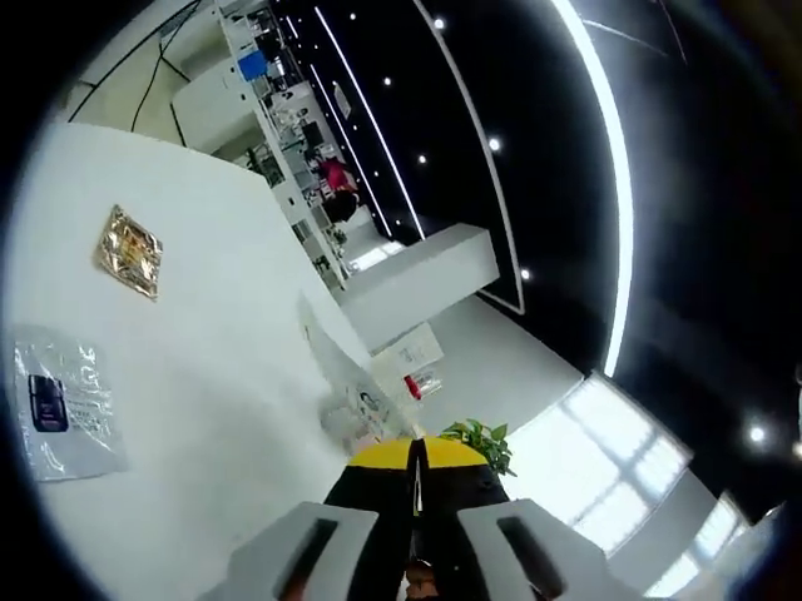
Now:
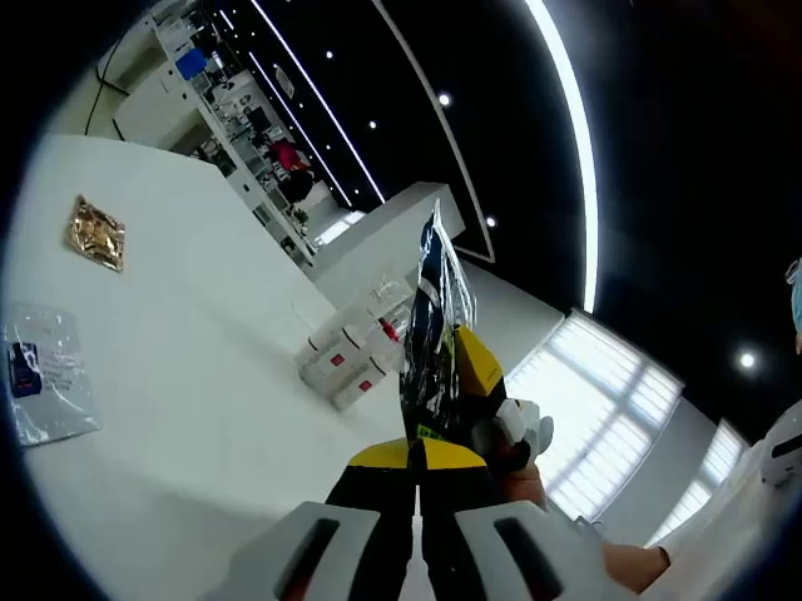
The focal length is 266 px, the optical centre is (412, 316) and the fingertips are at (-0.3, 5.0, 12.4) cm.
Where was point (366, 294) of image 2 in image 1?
[397, 352]
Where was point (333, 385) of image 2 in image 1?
[351, 432]
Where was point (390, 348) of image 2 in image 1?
[411, 407]
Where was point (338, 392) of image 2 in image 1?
[354, 439]
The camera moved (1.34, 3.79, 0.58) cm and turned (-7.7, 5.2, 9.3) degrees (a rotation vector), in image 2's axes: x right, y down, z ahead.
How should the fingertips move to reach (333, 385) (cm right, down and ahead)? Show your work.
Match in image 1: (351, 432)
Lens distortion: too large to triangulate
Depth by eye ≈ 32.3 cm
Right of the camera ≈ -10.1 cm
Down from the camera ≈ 8.8 cm
Offset = (right, down, depth) - fingertips = (-10.1, 8.8, 32.3) - (-0.3, 5.0, 12.4) = (-9.8, 3.8, 19.9) cm
If I closed now, would that point be between the fingertips? no
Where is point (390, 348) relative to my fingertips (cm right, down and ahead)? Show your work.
Match in image 1: (411, 407)
Lens distortion: too large to triangulate
Depth by eye ≈ 35.6 cm
Right of the camera = (x - centre x) × depth / focal length = (390 - 412) × 35.6 / 266 = -2.9 cm
Down from the camera = (y - centre y) × depth / focal length = (348 - 316) × 35.6 / 266 = 4.3 cm
Offset = (right, down, depth) - fingertips = (-2.9, 4.3, 35.6) - (-0.3, 5.0, 12.4) = (-2.6, -0.7, 23.2) cm
If I closed now, would that point be between the fingertips? no
